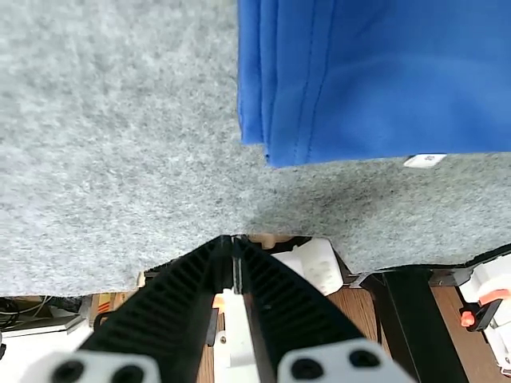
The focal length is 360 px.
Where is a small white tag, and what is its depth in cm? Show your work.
Pixel: (423, 161)
Edges: (406, 161), (439, 161)
Apparent size = 439 - 406 = 33 px
Actual size ≈ 1.7 cm
Distance from the camera = focal length * actual size / apparent size = 360 * 1.7 / 33 = 18.5 cm
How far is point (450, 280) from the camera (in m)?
0.297
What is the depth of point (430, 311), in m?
0.253
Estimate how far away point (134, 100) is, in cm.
13.4
